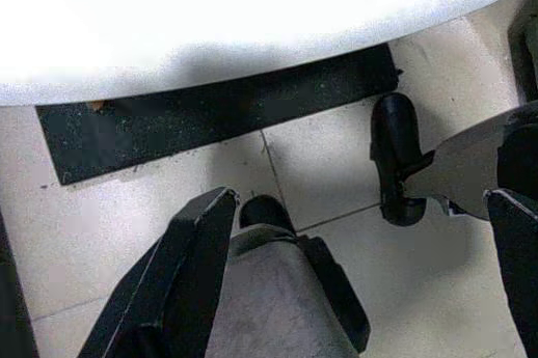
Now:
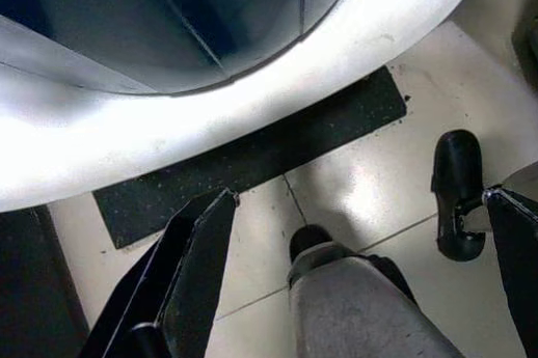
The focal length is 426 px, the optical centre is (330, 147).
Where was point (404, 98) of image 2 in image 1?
[397, 71]
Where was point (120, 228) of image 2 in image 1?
[69, 162]
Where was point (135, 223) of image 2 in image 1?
[87, 158]
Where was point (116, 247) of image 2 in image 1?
[62, 183]
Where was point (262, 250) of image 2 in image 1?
hidden
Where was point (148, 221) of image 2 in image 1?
[103, 158]
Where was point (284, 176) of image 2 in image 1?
[261, 132]
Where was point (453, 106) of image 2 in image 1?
[442, 88]
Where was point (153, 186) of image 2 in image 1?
[114, 120]
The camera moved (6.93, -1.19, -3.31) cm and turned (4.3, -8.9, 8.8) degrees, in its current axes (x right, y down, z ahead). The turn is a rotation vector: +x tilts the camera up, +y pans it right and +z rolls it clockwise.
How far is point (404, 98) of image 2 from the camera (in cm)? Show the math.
Match in image 1: (397, 71)
Lens distortion: small
Corrected for the turn = (397, 71) rotated by (-4.3, 8.9, -8.8) degrees = (455, 87)
Disparity in x = 455 - 404 = 51 px
Pixels from centre = 455 - 330 = 125 px
Depth = (focal length * move right - pixels from centre * move ahead) / disparity = (426 * 6.93 - 125 * (-3.31)) / 51 = (2952.18 - (-413.75)) / 51 = 3365.93 / 51 = 66.0 cm
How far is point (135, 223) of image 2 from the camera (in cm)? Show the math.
Match in image 1: (87, 158)
Lens distortion: small
Corrected for the turn = (87, 158) rotated by (-4.3, 8.9, -8.8) degrees = (173, 218)
Disparity in x = 173 - 135 = 38 px
Pixels from centre = 173 - 330 = -157 px
Depth = (focal length * move right - pixels from centre * move ahead) / disparity = (426 * 6.93 - (-157) * (-3.31)) / 38 = (2952.18 - 519.67) / 38 = 2432.51 / 38 = 64.0 cm
